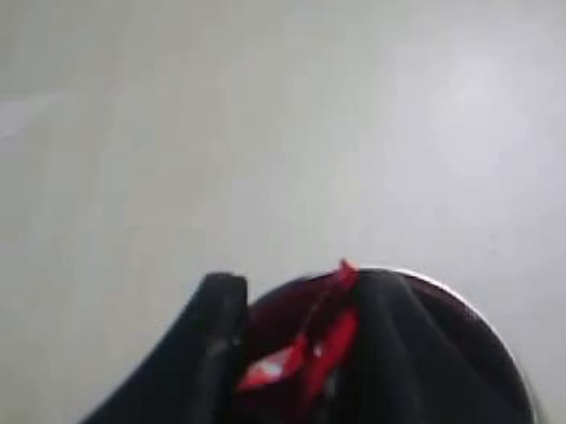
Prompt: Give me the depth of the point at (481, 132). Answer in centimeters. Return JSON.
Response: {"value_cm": 26.2}

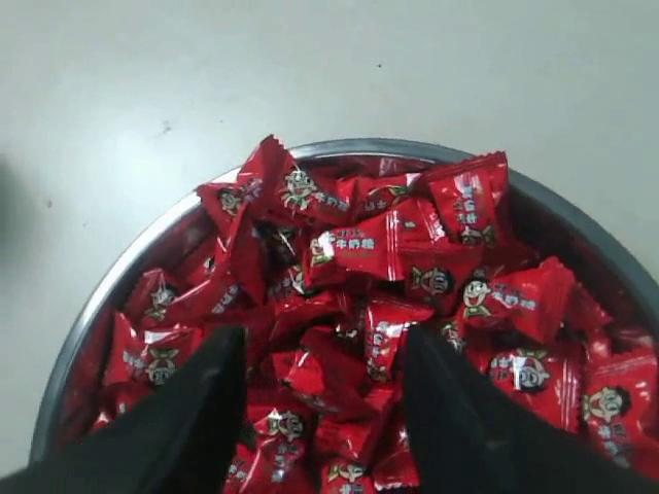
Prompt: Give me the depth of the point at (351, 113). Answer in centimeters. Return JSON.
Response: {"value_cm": 26.4}

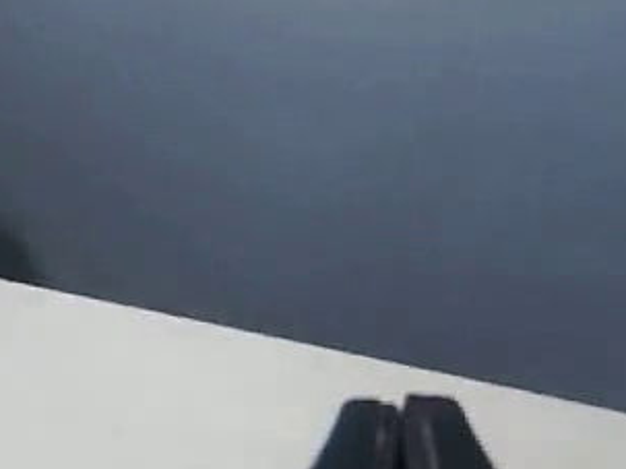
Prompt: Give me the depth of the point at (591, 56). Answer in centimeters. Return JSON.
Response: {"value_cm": 73.7}

